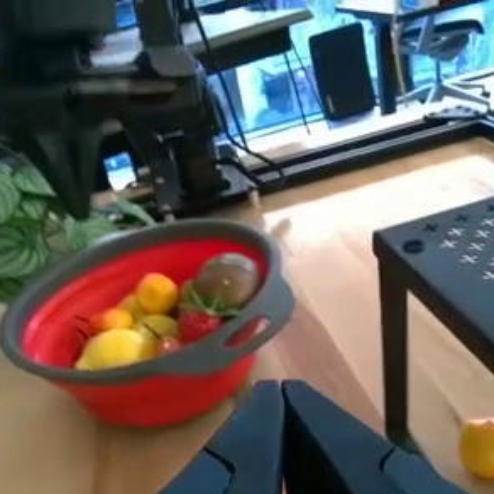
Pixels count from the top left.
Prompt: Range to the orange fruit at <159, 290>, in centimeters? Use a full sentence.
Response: Seen from the camera, the orange fruit at <159, 290> lies at a depth of 41.9 centimeters.

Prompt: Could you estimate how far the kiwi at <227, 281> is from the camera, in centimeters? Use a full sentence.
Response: From the lens, the kiwi at <227, 281> is about 36.1 centimeters away.

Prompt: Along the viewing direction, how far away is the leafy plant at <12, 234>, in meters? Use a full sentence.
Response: The leafy plant at <12, 234> lies at roughly 0.499 meters from the camera.

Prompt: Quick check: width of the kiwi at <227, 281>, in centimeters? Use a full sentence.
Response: The kiwi at <227, 281> is roughly 4.5 centimeters across.

